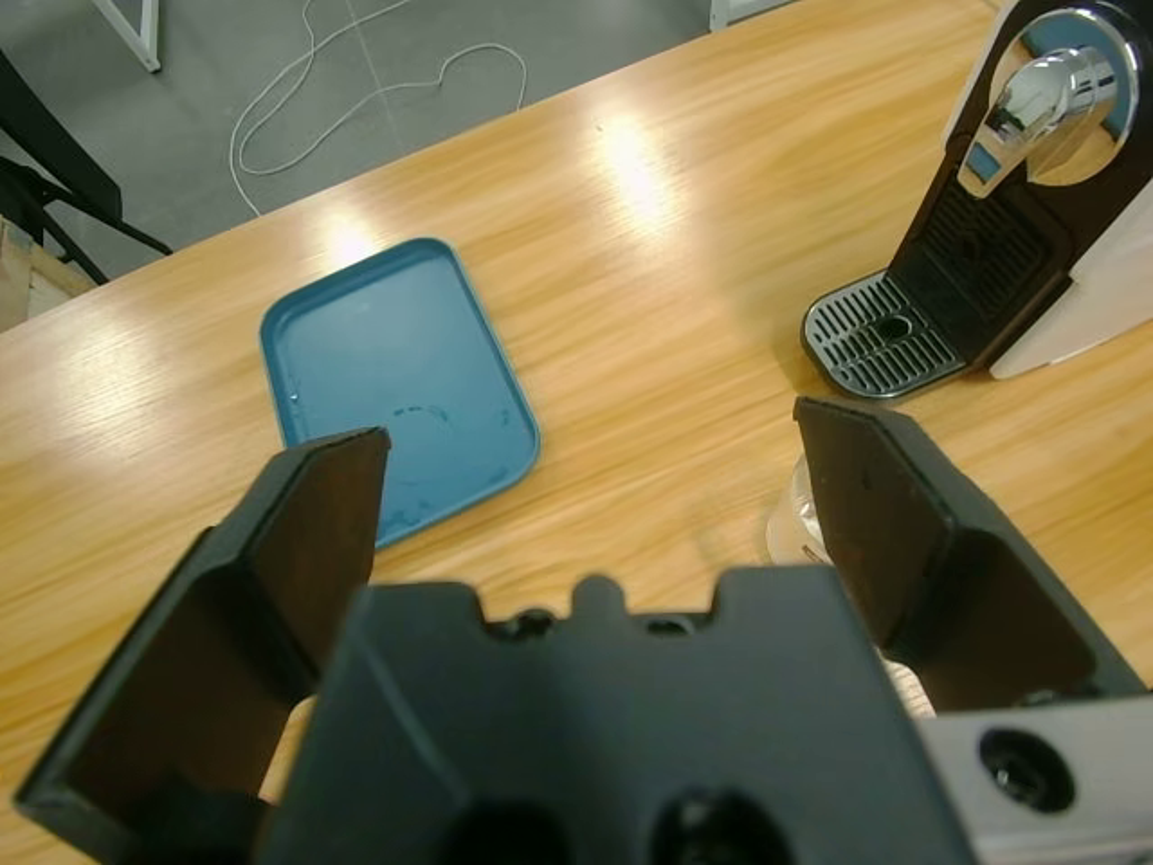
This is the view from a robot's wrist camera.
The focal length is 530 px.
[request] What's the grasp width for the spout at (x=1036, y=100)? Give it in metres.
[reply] The spout at (x=1036, y=100): about 0.035 m.
